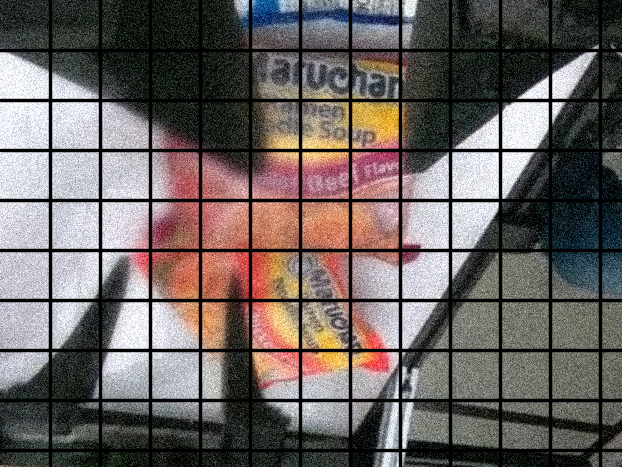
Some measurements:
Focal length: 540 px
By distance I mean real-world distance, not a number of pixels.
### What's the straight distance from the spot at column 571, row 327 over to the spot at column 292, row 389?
152.7 cm

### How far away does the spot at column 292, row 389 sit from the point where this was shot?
45.3 cm

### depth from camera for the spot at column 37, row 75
28.4 cm

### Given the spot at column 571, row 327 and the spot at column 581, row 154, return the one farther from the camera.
the spot at column 571, row 327

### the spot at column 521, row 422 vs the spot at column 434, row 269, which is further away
the spot at column 521, row 422

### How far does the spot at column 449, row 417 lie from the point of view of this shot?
201.8 cm

